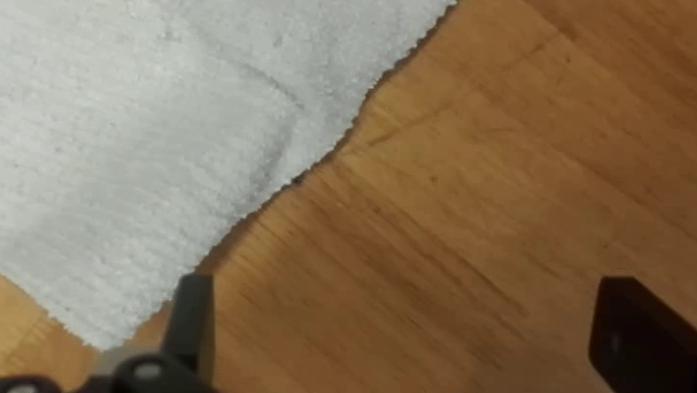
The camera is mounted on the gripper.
**Question:** hey which is further back, pixel <163, 359> or pixel <207, 139>
Return JSON.
**Answer:** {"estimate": "pixel <207, 139>"}

**Question:** Between pixel <163, 359> and the cloth seen at <38, 45>, how far is it (centimetres)? Return JSON.
**Answer:** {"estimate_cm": 15.4}

**Question:** what depth is the cloth seen at <38, 45> at
In centimetres, please. Return JSON.
**Answer:** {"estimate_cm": 22.6}

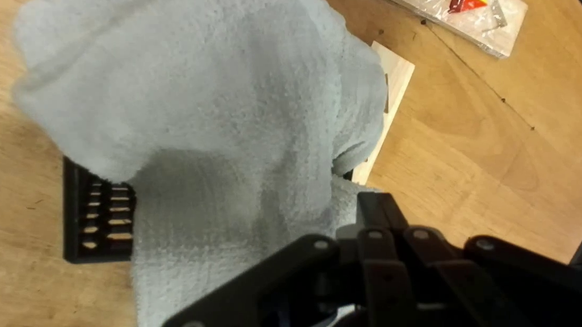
**Question:** hey which is further back, pixel <264, 264> or the cloth seen at <232, 95>
Return JSON.
**Answer:** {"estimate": "cloth seen at <232, 95>"}

**Question:** Between the cloth seen at <232, 95> and pixel <428, 95>, how far is it (centimetres)? Return JSON.
**Answer:** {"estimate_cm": 27.3}

**Question:** what depth is pixel <95, 289> at
In centimetres, please. Return JSON.
**Answer:** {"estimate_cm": 30.5}

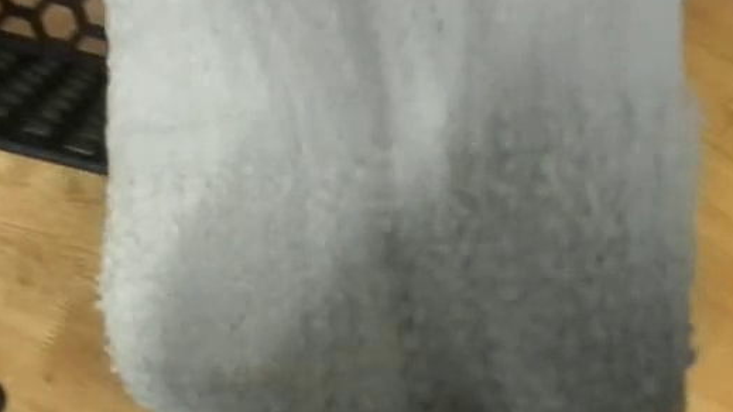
**Question:** Between the cloth seen at <398, 136> and pixel <54, 287>, how far is it (centimetres)? Return JSON.
**Answer:** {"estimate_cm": 33.0}

**Question:** what depth is the cloth seen at <398, 136> at
In centimetres, please. Return JSON.
**Answer:** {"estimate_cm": 16.1}

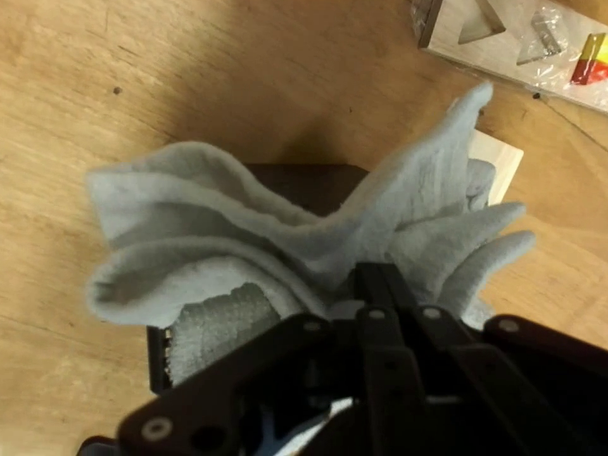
**Question:** Between the yellow-and-red wedge seen at <600, 61> and the cloth seen at <324, 254>, how far is it (centimetres)? Return JSON.
**Answer:** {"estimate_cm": 27.8}

**Question:** what depth is the cloth seen at <324, 254> at
In centimetres, please. Return JSON.
**Answer:** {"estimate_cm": 17.3}

